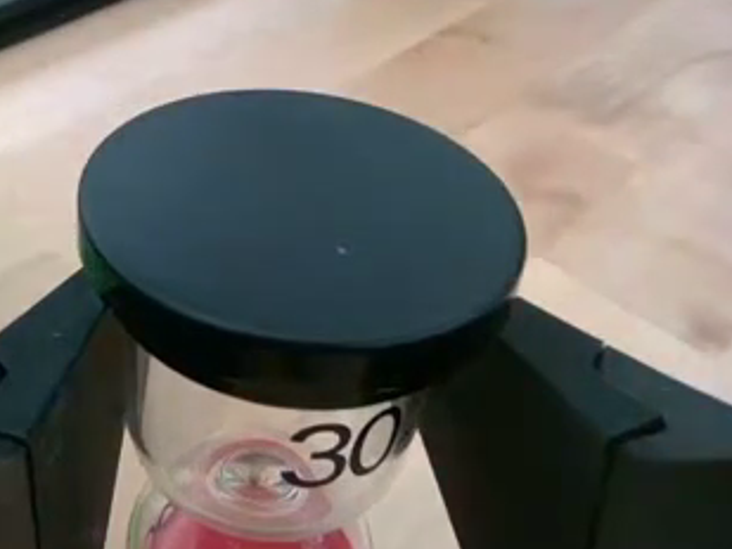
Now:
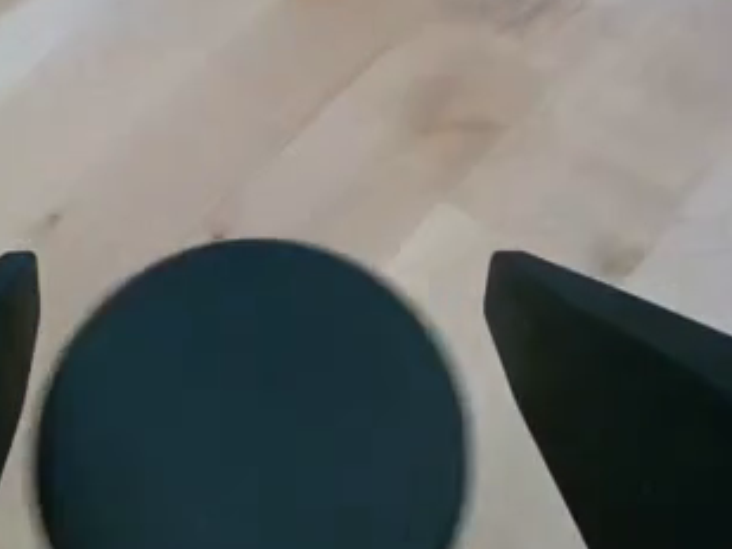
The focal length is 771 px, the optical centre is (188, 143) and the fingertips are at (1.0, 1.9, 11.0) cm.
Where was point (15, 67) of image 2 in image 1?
[103, 93]
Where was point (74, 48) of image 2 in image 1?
[163, 85]
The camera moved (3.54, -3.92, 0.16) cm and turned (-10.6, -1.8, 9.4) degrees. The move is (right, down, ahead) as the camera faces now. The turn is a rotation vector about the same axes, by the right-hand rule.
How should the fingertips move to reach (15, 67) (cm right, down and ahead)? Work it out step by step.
Match in image 1: (103, 93)
Lens distortion: small
Corrected for the turn = (103, 93) rotated by (10.6, 1.8, -9.4) degrees = (106, -39)
Parallax in y = -39 - 67 = -106 px
Pixels from centre = -39 - 143 = -182 px
Depth = (focal length · move down - pixels from centre · move ahead) / parallax = (771 · (-3.92) - (-182) · 0.16) / (-106) = (-3022.32 - (-29.12)) / (-106) = -2993.2 / (-106) = 28.2 cm
Right of the camera = (x - centre x) · depth / focal length = (15 - 188) · 28.2 / 771 = -6.3 cm
Down from the camera = (y - centre y) · depth / focal length = (67 - 143) · 28.2 / 771 = -2.8 cm
Offset = (right, down, depth) - fingertips = (-6.3, -2.8, 28.2) - (1.0, 1.9, 11.0) = (-7.3, -4.7, 17.2) cm
If I closed now, would that point be between the fingertips? no
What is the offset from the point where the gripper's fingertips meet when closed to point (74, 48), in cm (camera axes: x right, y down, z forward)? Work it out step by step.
Match in image 1: (163, 85)
Lens distortion: small
Corrected for the turn = (163, 85) rotated by (10.6, 1.8, -9.4) degrees = (165, -58)
Parallax in y = -58 - 48 = -106 px
Pixels from centre = -58 - 143 = -201 px
Depth = (focal length · move down - pixels from centre · move ahead) / parallax = (771 · (-3.92) - (-201) · 0.16) / (-106) = (-3022.32 - (-32.16)) / (-106) = -2990.16 / (-106) = 28.2 cm
Right of the camera = (x - centre x) · depth / focal length = (74 - 188) · 28.2 / 771 = -4.2 cm
Down from the camera = (y - centre y) · depth / focal length = (48 - 143) · 28.2 / 771 = -3.5 cm
Offset = (right, down, depth) - fingertips = (-4.2, -3.5, 28.2) - (1.0, 1.9, 11.0) = (-5.2, -5.4, 17.2) cm
If I closed now, would that point be between the fingertips? no
